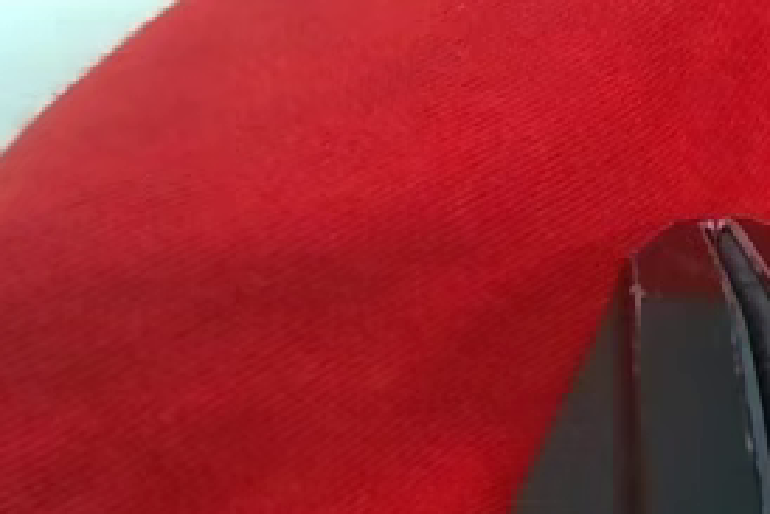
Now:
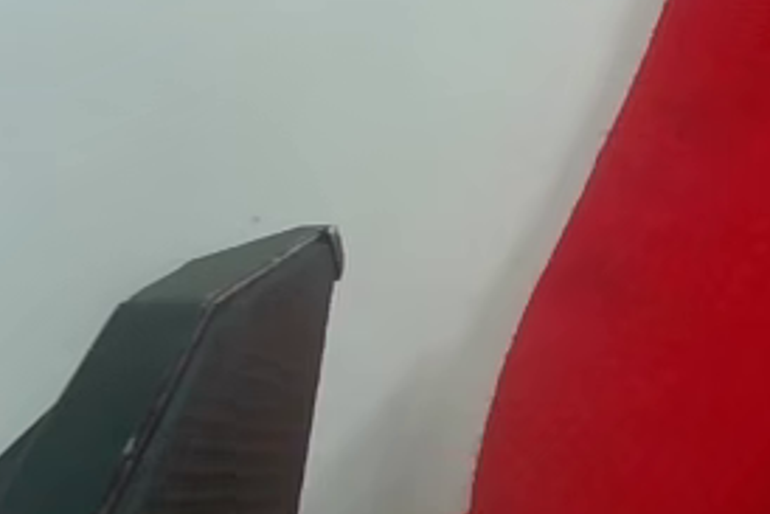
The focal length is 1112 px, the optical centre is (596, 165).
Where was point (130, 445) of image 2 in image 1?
on the gripper
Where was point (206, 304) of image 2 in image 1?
on the gripper
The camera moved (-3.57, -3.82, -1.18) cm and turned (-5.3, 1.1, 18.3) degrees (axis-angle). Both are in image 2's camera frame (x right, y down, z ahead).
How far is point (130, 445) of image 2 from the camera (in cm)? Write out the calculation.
Match in image 1: it moves with the camera, so can't triangulate
Depth by eye: about 6.2 cm
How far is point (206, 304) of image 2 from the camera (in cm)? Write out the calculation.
Match in image 1: it moves with the camera, so can't triangulate
Depth by eye: about 7.3 cm
